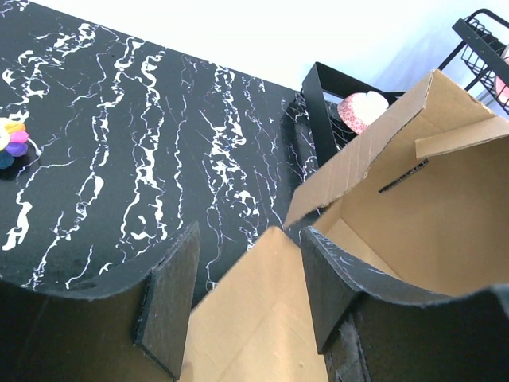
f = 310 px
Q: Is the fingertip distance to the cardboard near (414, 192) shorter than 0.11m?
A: no
